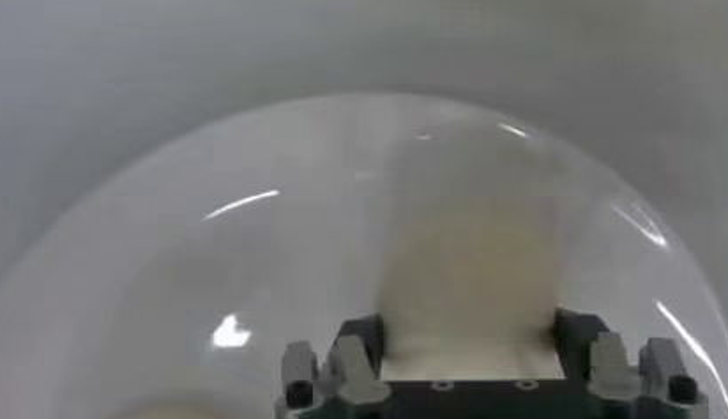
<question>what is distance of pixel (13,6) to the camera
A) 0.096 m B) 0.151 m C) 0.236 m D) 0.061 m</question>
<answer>C</answer>
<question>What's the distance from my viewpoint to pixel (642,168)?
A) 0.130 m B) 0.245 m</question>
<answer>B</answer>
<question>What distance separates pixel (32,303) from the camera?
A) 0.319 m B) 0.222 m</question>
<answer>B</answer>
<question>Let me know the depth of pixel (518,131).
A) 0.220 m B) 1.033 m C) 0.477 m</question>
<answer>A</answer>
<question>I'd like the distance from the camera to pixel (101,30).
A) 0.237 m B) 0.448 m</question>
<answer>A</answer>
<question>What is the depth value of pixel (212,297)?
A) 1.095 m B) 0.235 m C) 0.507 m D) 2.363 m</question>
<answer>B</answer>
